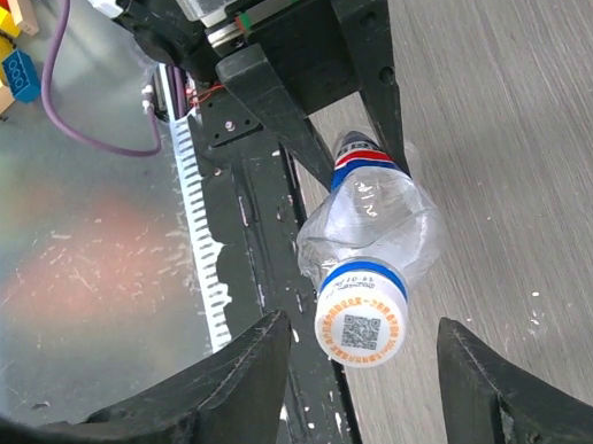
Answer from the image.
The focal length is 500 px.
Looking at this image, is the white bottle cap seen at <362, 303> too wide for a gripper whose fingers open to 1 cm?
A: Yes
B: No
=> A
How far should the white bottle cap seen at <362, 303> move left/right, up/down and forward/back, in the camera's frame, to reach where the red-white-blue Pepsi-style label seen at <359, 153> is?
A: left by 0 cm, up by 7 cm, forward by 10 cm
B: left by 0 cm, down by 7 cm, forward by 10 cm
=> A
